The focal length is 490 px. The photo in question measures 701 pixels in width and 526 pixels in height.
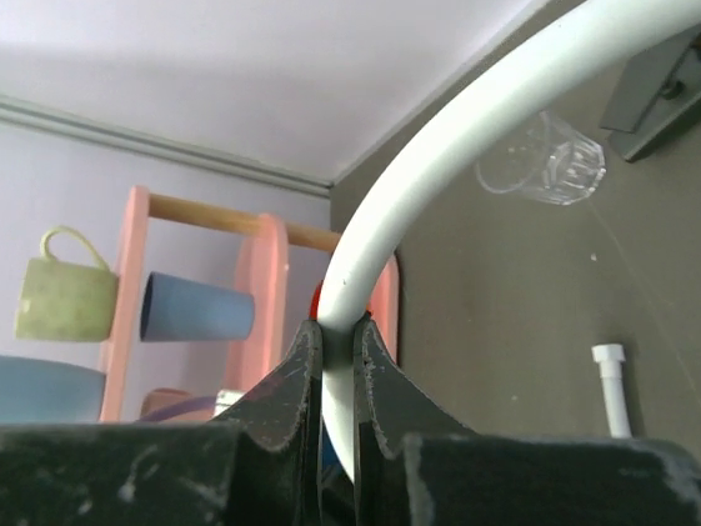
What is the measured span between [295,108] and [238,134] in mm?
130

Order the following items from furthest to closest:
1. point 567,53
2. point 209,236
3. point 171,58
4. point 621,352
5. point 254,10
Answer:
point 209,236 > point 171,58 > point 254,10 > point 621,352 > point 567,53

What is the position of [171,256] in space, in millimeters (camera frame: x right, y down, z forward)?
(-302, -11, 829)

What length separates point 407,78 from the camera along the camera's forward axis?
713mm

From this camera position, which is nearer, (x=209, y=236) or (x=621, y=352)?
(x=621, y=352)

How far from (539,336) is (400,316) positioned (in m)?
0.24

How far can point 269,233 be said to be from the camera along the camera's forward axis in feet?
2.08

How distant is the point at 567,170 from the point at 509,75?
14.15 inches

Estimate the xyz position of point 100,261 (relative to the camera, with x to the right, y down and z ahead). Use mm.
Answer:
(-297, -1, 582)

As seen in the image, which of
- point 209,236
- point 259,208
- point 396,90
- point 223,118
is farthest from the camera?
point 259,208

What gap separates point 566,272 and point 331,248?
36.3 cm

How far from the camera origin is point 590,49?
0.319 feet

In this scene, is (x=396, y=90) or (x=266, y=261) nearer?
(x=266, y=261)

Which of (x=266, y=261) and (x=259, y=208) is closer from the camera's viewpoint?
(x=266, y=261)

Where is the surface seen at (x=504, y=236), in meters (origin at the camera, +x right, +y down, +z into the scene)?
(0.170, -0.029, 0.541)

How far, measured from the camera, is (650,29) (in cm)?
9.5

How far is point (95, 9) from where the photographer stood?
0.60m

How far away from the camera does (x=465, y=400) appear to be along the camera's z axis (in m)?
0.55

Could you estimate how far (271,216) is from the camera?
0.64 meters

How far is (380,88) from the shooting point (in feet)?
2.41

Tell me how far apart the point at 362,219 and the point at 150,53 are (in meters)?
0.67

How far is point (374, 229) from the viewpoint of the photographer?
0.13 meters

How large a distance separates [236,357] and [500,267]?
369 mm
